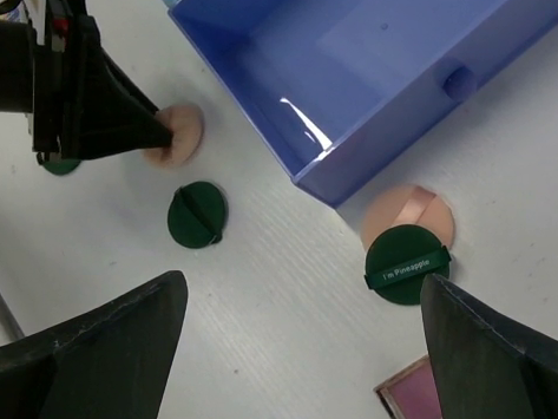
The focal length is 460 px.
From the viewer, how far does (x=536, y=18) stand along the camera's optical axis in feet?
0.879

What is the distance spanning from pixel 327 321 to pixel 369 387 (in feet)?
0.167

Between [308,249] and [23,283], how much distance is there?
28.0 cm

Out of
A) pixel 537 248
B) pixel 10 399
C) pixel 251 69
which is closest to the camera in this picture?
pixel 10 399

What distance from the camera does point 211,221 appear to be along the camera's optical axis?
36.1cm

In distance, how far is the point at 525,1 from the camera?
0.242m

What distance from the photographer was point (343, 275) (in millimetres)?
314

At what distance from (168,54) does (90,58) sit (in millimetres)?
122

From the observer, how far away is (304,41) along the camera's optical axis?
0.361m

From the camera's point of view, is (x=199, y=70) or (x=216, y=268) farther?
(x=199, y=70)

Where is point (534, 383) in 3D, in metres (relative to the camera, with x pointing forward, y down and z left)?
(0.067, 0.027, -0.039)

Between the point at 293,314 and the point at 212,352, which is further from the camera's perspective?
the point at 212,352

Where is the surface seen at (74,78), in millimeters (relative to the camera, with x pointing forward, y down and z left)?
(310, -84, 130)

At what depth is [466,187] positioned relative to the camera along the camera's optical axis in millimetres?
292

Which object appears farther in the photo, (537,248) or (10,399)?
(537,248)

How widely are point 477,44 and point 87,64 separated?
0.789ft

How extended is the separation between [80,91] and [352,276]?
0.711 ft

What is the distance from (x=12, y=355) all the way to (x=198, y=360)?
0.278m

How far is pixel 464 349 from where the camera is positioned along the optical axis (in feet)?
0.327

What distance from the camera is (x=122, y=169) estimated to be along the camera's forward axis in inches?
16.43

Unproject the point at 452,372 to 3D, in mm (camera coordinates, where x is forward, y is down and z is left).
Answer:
(108, 40, -42)

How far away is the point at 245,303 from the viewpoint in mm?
341

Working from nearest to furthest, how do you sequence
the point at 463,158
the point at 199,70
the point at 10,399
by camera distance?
1. the point at 10,399
2. the point at 463,158
3. the point at 199,70
